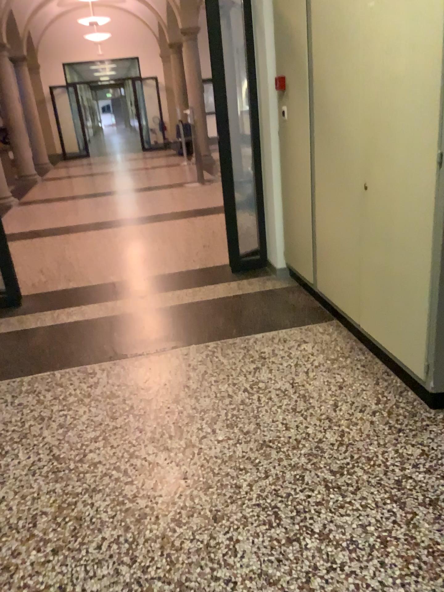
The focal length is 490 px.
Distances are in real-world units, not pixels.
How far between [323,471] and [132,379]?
1244 millimetres

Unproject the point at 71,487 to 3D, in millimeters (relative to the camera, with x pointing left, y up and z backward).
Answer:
(615, -817, -2037)

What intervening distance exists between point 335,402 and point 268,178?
213 centimetres

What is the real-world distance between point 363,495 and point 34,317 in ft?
9.00

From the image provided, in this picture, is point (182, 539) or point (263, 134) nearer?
point (182, 539)

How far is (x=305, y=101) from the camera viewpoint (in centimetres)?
309

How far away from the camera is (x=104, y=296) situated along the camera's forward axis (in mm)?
4023

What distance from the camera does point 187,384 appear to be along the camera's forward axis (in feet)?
8.84

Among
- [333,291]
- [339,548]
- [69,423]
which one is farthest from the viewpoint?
[333,291]

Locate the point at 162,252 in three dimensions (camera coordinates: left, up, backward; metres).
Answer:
(0.59, 0.37, -4.91)

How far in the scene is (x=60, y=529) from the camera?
185 cm

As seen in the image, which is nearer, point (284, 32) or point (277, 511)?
point (277, 511)

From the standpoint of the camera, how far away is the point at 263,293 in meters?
3.75

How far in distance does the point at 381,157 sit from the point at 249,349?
1319 millimetres

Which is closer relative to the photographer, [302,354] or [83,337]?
[302,354]

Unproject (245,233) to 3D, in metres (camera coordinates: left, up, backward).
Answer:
(-0.22, 0.50, -4.43)

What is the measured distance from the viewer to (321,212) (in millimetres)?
3152

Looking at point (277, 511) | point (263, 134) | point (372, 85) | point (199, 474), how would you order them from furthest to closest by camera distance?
1. point (263, 134)
2. point (372, 85)
3. point (199, 474)
4. point (277, 511)

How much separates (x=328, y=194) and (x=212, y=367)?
125 centimetres

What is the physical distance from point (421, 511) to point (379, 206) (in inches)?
53.2

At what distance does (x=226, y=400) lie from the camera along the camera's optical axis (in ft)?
8.25

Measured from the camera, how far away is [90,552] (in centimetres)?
174

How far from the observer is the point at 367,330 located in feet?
9.07
